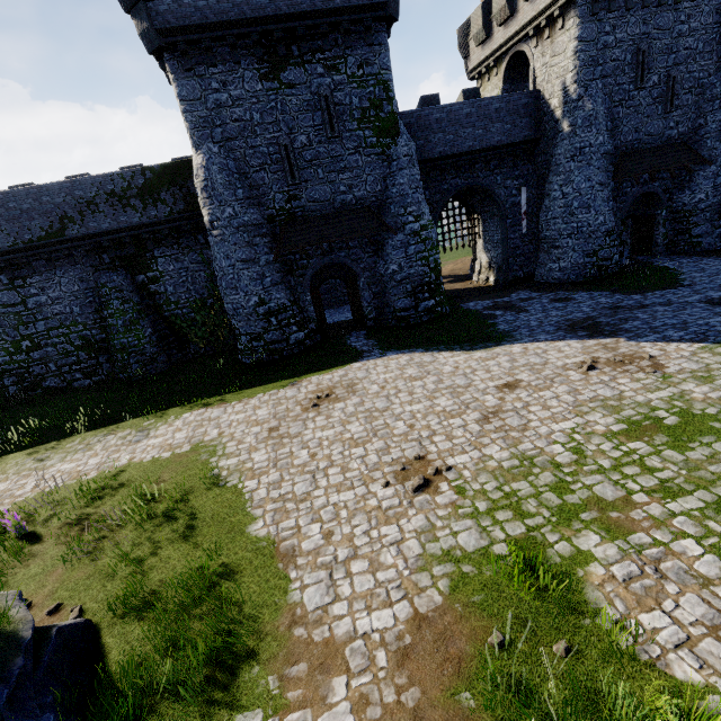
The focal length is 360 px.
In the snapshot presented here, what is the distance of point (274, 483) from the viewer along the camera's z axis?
878 centimetres

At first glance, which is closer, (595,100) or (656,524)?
(656,524)

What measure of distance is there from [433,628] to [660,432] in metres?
6.57

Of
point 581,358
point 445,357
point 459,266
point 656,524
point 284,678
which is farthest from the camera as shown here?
point 459,266

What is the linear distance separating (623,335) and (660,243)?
16.1 m

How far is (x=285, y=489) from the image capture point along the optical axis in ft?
27.9

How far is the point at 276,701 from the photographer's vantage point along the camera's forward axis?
4648 millimetres

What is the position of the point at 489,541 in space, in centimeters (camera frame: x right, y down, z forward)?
(222, 311, 620)

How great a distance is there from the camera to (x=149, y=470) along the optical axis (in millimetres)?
10414

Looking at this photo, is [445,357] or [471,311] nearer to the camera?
[445,357]

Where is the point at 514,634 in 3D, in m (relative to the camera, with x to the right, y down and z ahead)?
(2.06, 3.68, 4.84)

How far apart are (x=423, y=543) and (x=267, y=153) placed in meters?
17.5

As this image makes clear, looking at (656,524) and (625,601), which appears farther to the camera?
(656,524)

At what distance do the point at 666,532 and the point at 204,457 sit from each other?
416 inches

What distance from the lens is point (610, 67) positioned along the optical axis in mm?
19188

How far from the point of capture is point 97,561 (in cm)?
754

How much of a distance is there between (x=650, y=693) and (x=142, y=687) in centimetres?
638

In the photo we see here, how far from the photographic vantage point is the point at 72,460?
12.2 m

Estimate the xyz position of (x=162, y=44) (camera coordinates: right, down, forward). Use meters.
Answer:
(-7.98, -12.75, 14.55)

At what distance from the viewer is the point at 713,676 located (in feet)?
13.3

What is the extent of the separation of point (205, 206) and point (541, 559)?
1815cm

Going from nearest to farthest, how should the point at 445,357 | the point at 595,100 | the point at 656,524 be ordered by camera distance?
the point at 656,524 → the point at 445,357 → the point at 595,100

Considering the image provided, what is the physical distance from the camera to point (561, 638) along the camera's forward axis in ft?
15.5
